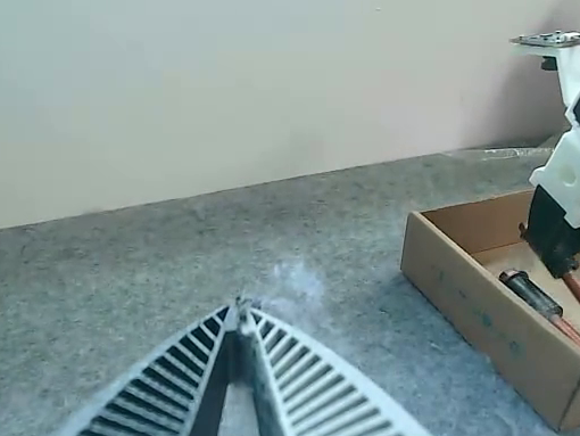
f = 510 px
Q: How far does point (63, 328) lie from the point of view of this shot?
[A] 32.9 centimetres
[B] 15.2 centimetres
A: A
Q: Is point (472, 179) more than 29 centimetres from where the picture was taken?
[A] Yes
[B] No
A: A
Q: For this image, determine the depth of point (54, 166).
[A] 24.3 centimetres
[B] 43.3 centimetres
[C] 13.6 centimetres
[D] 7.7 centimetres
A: B
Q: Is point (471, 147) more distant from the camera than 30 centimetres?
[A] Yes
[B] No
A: A
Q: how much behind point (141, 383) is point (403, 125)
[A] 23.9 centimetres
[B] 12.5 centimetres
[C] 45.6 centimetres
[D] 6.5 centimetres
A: C
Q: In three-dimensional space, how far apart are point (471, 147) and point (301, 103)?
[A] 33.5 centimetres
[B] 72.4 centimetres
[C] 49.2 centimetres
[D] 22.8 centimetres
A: D
